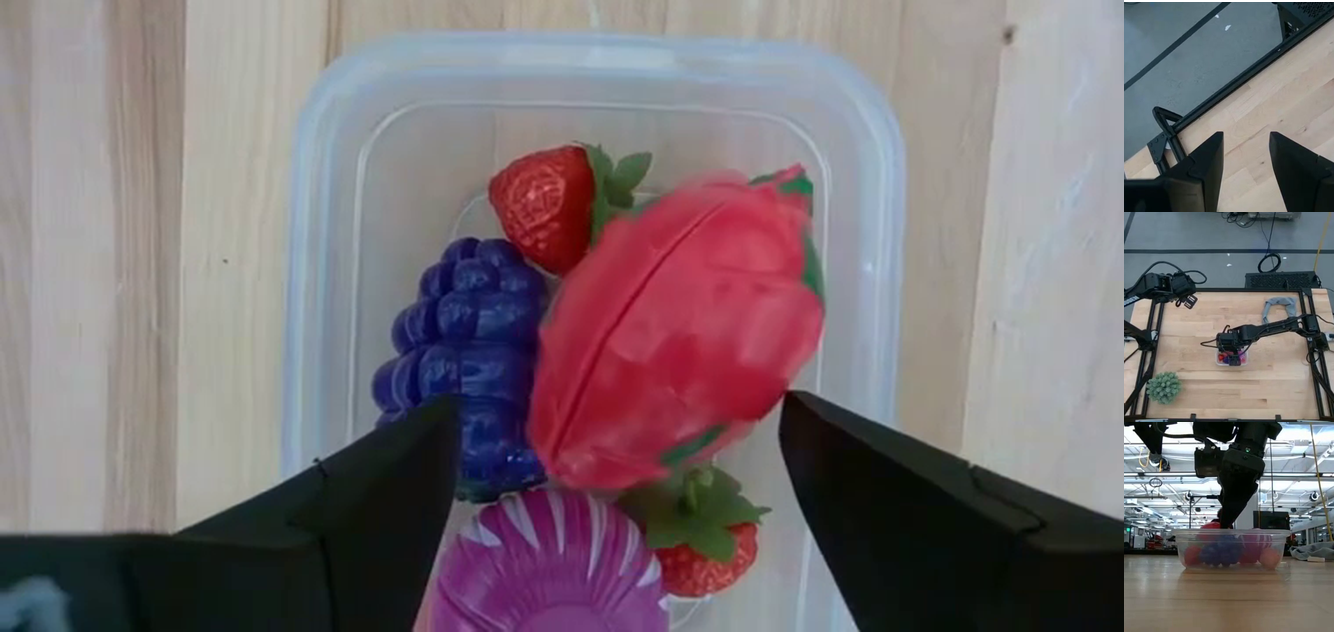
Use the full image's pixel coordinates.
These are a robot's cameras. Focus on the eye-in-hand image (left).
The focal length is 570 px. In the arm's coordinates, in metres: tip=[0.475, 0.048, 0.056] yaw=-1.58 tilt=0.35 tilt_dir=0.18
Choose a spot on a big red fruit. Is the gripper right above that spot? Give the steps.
Big red fruit: at (677, 334)
Spot straight below the gripper: (619, 414)
Error right in the image ≈ 0.009 m
Error up in the image ≈ 0.015 m
Image right, in the arm's axes = (cos(yaw), sin(yaw)) = (cos(-1.58), sin(-1.58)) = (-0.009, -1.000)
Image up, in the arm's axes = (-sin(yaw), cos(yaw)) = (1.000, -0.009)
Move = error right × image right + error up × image up = 0.009 × (-0.009, -1.000) + 0.015 × (1.000, -0.009) = (0.015, -0.009) m
Target = tip + move = (0.475, 0.048) + (0.015, -0.009) = (0.490, 0.039) m
Length of the move = √(0.015² + (-0.009)²) = 0.017 m
Lined up (within 0.02 m)? 0.017 < 0.02, so yes
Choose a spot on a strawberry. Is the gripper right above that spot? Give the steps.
Strawberry: at (548, 203)
Spot straight below the gripper: (619, 414)
Error right in the image ≈ -0.016 m
Error up in the image ≈ 0.045 m
Image right, in the arm's axes = (cos(yaw), sin(yaw)) = (cos(-1.58), sin(-1.58)) = (-0.009, -1.000)
Image up, in the arm's axes = (-sin(yaw), cos(yaw)) = (1.000, -0.009)
Move = error right × image right + error up × image up = -0.016 × (-0.009, -1.000) + 0.045 × (1.000, -0.009) = (0.045, 0.016) m
Target = tip + move = (0.475, 0.048) + (0.045, 0.016) = (0.520, 0.064) m
Length of the move = √(0.045² + 0.016²) = 0.048 m
Lined up (within 0.02 m)? 0.048 ≥ 0.02, so no
